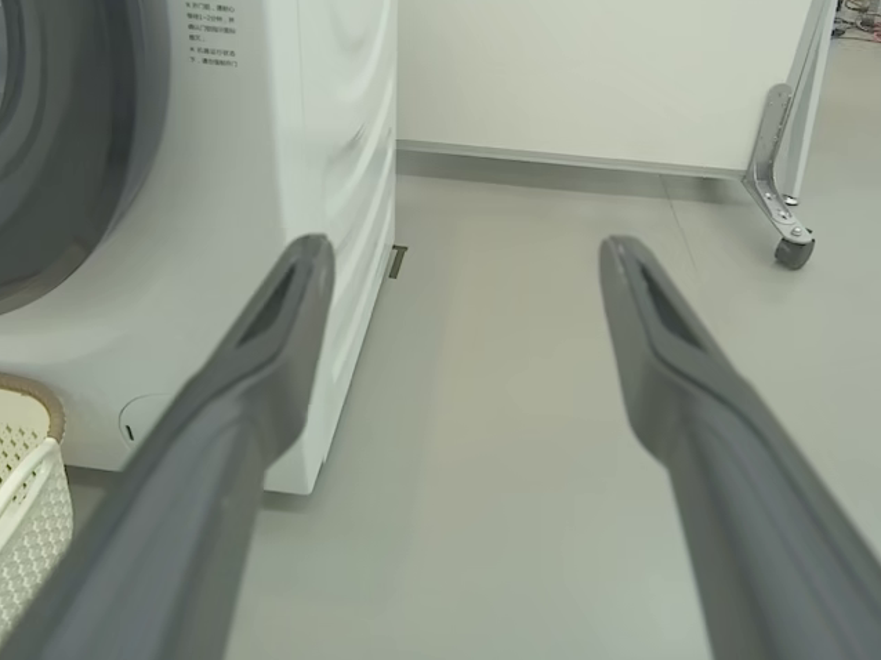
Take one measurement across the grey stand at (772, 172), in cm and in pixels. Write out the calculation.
Physical size ≈ 26.4 cm
Edge pixels: (763, 110), (787, 269)
Size in the image = sqrt((787 - 763)^2 + (269 - 110)^2) = 161 px
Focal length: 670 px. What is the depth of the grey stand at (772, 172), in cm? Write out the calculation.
Depth = focal length * physical size / size in the image = 670 * 26.4 / 161 = 109.9 cm
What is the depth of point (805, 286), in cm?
102.3
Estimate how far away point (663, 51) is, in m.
1.05
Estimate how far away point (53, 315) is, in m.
0.54
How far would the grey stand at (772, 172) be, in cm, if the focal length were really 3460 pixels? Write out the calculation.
Depth = focal length * physical size / size in the image = 3460 * 26.4 / 161 = 567.4 cm
